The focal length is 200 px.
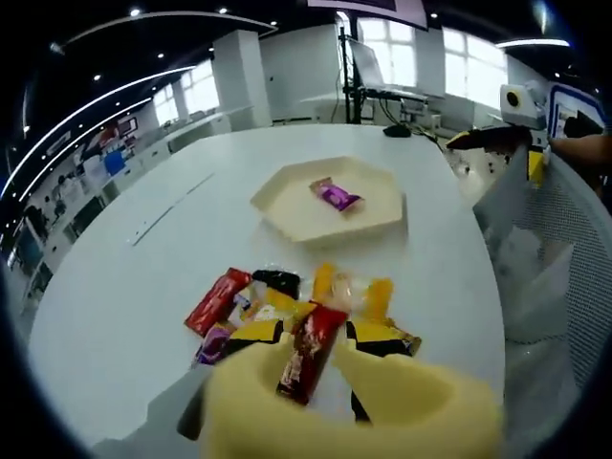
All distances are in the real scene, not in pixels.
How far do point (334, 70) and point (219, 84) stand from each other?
2422 millimetres

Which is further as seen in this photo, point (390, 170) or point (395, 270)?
point (390, 170)

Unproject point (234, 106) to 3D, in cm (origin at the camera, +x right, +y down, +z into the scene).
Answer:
(-163.6, -258.4, 330.0)

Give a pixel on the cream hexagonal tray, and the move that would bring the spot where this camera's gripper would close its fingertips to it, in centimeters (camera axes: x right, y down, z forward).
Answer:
[287,206], offset (-3.8, -9.0, 16.7)

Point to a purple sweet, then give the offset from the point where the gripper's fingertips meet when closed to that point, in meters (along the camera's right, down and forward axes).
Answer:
[334,196], offset (0.029, -0.100, 0.144)

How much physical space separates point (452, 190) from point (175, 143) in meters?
3.685

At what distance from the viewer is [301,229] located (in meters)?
0.250

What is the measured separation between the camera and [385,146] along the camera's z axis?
46.7cm

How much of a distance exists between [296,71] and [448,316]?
4.894 metres

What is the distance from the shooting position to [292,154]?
474 mm

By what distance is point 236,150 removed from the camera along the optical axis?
58.2 cm

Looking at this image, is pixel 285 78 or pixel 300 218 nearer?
pixel 300 218

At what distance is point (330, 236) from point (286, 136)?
1.801 ft

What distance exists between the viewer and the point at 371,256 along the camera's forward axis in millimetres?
212

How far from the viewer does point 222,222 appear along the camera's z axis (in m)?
0.289

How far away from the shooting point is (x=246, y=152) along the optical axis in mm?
542

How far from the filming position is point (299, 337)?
142mm

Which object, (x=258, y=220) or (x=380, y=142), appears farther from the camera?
(x=380, y=142)

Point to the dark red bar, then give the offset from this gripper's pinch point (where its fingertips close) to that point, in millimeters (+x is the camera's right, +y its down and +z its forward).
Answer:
(308,352), offset (-2, 38, 8)

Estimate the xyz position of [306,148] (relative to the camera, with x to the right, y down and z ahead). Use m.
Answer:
(-0.022, -0.220, 0.494)
